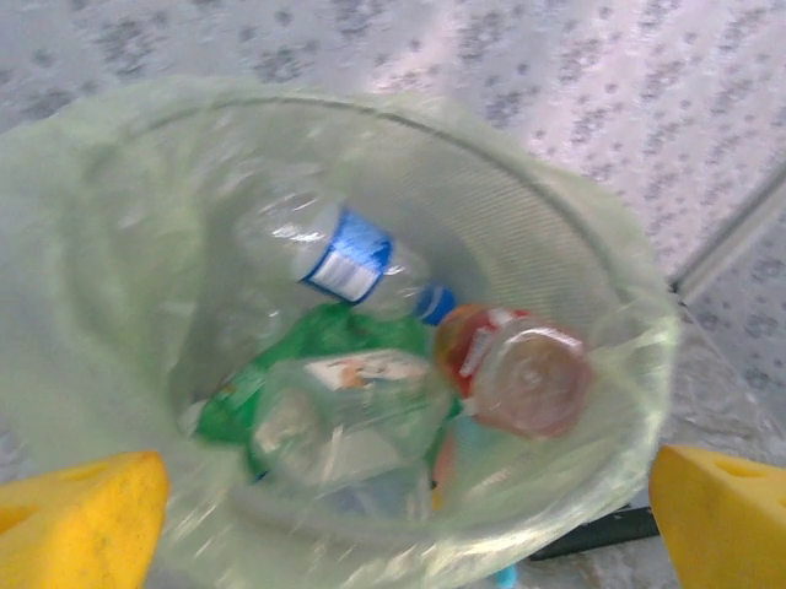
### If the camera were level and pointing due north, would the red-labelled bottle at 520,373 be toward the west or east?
east

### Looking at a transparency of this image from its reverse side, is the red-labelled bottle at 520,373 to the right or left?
left

